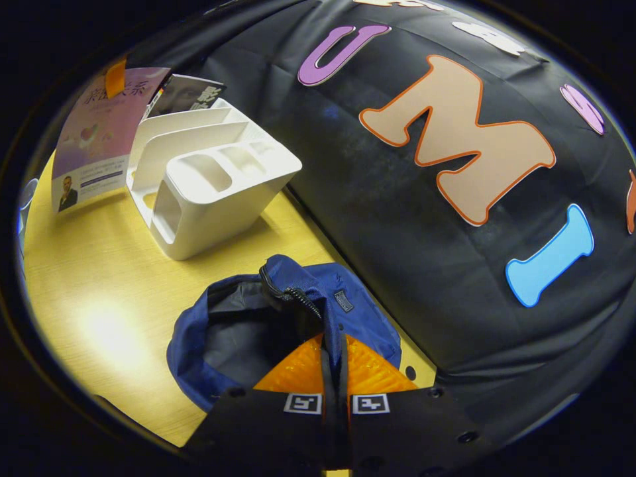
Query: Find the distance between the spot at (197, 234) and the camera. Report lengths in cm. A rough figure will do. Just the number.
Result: 25
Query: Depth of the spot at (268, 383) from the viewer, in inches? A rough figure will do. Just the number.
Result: 3
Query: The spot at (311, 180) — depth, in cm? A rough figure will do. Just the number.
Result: 52
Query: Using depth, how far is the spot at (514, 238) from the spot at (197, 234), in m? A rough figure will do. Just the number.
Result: 0.53
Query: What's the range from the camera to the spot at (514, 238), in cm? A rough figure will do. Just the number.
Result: 27
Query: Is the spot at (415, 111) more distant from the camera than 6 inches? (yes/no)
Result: Yes
